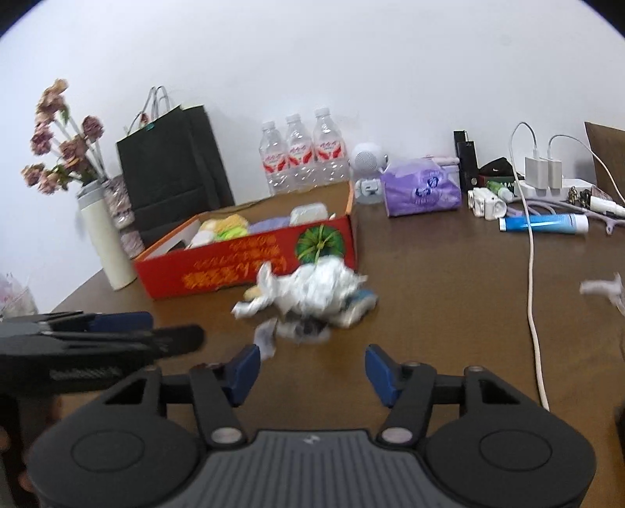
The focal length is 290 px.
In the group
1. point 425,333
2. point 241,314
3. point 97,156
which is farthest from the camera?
point 97,156

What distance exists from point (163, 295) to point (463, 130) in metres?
0.700

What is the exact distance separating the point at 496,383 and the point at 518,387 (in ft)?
0.396

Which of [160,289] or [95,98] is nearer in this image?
[160,289]

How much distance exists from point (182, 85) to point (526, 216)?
80.8cm

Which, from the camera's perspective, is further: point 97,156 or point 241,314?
point 97,156

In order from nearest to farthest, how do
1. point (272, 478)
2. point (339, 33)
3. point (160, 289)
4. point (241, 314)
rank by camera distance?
point (272, 478)
point (241, 314)
point (160, 289)
point (339, 33)

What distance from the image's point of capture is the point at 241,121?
0.612 meters

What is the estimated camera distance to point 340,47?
1.623 ft

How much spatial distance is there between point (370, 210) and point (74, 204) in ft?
3.450

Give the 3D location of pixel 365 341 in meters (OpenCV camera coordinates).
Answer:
(0.043, 0.050, 0.235)

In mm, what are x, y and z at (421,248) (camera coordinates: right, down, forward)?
(141, -43, 361)

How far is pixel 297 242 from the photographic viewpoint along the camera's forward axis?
330 millimetres

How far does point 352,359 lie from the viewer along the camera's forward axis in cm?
22.1

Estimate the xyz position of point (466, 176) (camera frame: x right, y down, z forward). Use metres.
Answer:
(0.323, -0.222, 0.520)

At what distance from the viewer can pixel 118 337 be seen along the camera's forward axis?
115 millimetres

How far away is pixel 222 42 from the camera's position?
1.664 ft

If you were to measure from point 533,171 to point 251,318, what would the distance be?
1.805 ft

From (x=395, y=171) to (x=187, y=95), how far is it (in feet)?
1.842

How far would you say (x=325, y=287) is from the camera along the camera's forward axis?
23.0 centimetres

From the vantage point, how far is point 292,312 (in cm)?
27.3

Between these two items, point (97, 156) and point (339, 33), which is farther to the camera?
point (97, 156)

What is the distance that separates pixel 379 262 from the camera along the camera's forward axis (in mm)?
352
